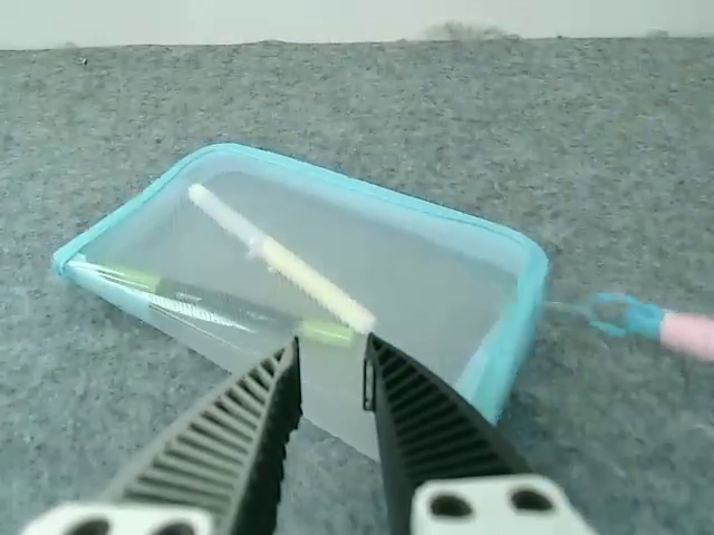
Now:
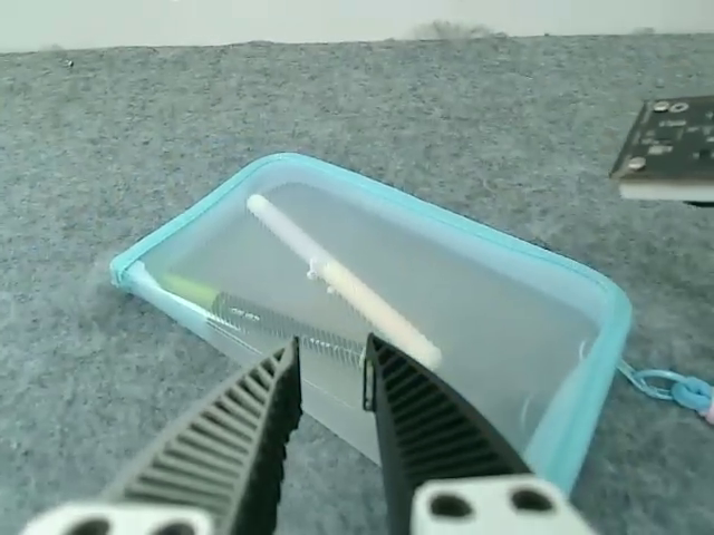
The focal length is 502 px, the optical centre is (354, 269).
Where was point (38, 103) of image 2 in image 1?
[52, 100]
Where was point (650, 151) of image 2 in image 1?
moved
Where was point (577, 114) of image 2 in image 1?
[590, 117]
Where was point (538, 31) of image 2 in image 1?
[551, 34]
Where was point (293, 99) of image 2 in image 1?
[305, 99]
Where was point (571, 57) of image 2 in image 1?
[584, 60]
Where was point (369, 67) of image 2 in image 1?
[381, 68]
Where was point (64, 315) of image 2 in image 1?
[77, 311]
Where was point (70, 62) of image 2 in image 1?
[84, 60]
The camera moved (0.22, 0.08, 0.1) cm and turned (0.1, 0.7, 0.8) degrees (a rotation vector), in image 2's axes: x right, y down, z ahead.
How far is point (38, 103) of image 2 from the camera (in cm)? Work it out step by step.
Same point in image 1: (52, 100)
Lens distortion: small
Corrected for the turn = (52, 100) rotated by (-0.1, -0.7, -0.8) degrees = (41, 104)
Disparity in x = 41 - 38 = 3 px, too small to triangulate
Estimated depth: about 31.9 cm
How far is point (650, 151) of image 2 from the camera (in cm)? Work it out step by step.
Same point in image 1: it moved, so can't triangulate
Estimated depth: about 15.2 cm
